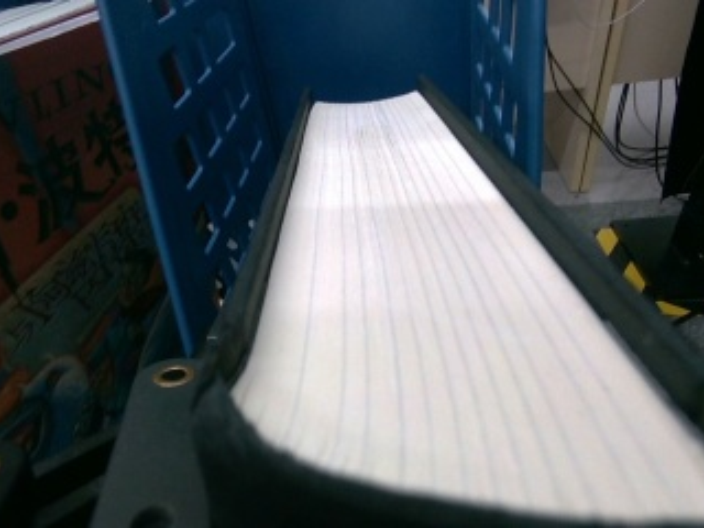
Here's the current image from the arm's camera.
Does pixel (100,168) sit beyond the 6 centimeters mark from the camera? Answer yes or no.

yes

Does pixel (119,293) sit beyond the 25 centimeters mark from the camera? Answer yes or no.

no

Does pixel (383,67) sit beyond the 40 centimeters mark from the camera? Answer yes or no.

no

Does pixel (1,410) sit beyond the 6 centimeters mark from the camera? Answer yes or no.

yes

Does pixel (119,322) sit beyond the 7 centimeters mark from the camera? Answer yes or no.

yes

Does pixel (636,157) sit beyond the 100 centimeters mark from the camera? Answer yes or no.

yes

